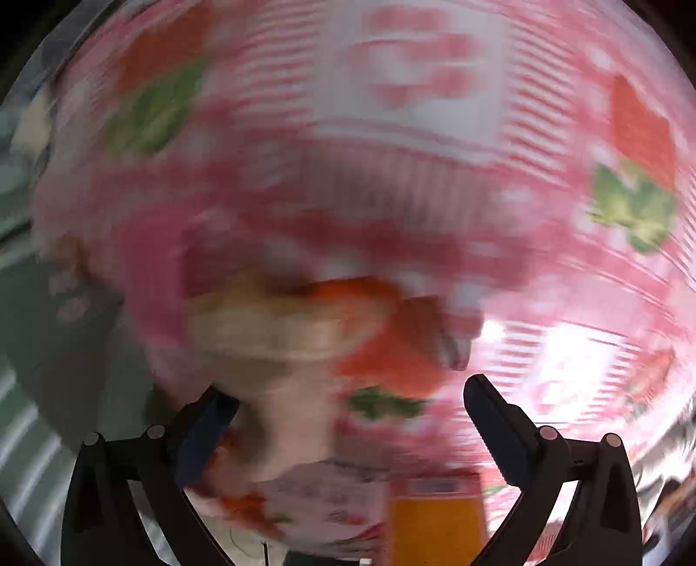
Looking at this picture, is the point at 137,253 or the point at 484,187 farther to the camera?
the point at 137,253

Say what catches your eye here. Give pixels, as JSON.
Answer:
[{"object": "beige sock", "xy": [278, 348]}]

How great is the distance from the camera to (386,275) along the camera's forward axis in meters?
0.088

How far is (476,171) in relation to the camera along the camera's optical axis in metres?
0.066

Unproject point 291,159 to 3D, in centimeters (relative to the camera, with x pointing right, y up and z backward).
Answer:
(-1.8, 4.6, -7.8)

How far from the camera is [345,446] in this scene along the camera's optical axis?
0.136 m

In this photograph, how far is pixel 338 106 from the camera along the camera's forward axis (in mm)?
68

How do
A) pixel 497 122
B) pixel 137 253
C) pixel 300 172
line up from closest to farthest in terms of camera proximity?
pixel 497 122
pixel 300 172
pixel 137 253

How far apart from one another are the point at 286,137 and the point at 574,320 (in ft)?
0.400

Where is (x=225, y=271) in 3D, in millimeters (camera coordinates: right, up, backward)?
(-51, 12, -104)

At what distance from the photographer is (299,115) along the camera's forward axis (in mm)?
71

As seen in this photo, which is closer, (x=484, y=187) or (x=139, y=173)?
(x=484, y=187)

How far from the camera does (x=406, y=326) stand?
0.301 ft

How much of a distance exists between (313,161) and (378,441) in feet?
0.430

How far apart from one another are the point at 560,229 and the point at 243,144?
0.365 feet

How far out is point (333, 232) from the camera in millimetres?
86

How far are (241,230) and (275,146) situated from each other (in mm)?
34

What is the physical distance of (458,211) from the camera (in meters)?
0.073
